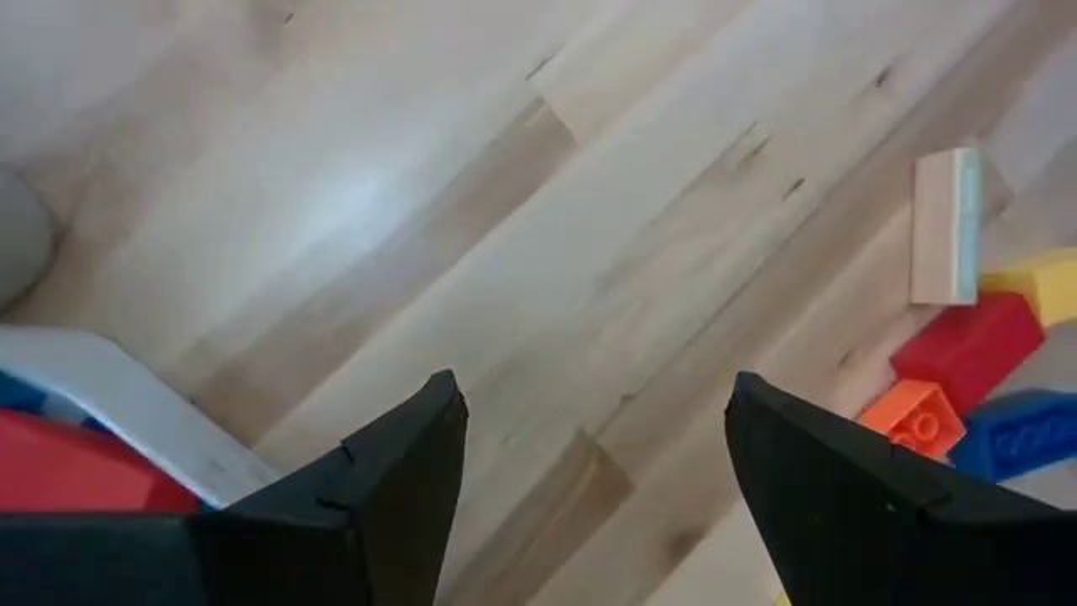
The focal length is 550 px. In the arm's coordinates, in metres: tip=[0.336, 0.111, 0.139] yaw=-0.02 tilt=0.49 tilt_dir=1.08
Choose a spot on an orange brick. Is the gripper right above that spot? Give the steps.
Orange brick: pixel (911, 414)
Going straight down, the gripper lands at: (498, 377)
Offset right in the image: about 0.198 m
Offset up in the image: about -0.020 m
Image right, in the arm's axes = (cos(yaw), sin(yaw)) = (cos(-0.02), sin(-0.02)) = (1.000, -0.020)
Image up, in the arm's axes = (-sin(yaw), cos(yaw)) = (0.020, 1.000)
Move = offset right * image right + offset up * image up = 0.198 * (1.000, -0.020) + (-0.020) * (0.020, 1.000) = (0.198, -0.024) m
Target = tip + move = (0.336, 0.111) + (0.198, -0.024) = (0.534, 0.087) m
Distance to move = sqrt(0.198^2 + (-0.024)^2) = 0.199 m
Lined up (within 0.02 m)? 0.199 >= 0.02, so no
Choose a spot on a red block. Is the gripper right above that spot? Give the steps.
Red block: pixel (978, 342)
Going straight down, the gripper lands at: (498, 377)
Offset right in the image: about 0.226 m
Offset up in the image: about 0.015 m
Image right, in the arm's axes = (cos(yaw), sin(yaw)) = (cos(-0.02), sin(-0.02)) = (1.000, -0.020)
Image up, in the arm's axes = (-sin(yaw), cos(yaw)) = (0.020, 1.000)
Move = offset right * image right + offset up * image up = 0.226 * (1.000, -0.020) + 0.015 * (0.020, 1.000) = (0.226, 0.010) m
Target = tip + move = (0.336, 0.111) + (0.226, 0.010) = (0.562, 0.121) m
Distance to move = sqrt(0.226^2 + 0.010^2) = 0.226 m
Lined up (within 0.02 m)? 0.226 >= 0.02, so no
